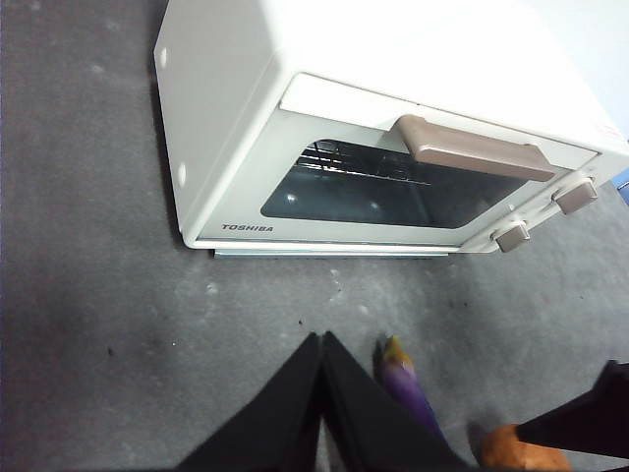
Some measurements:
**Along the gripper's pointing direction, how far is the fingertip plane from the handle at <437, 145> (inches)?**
5.9 in

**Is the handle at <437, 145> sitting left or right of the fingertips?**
right

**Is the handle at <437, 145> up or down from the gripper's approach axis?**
up

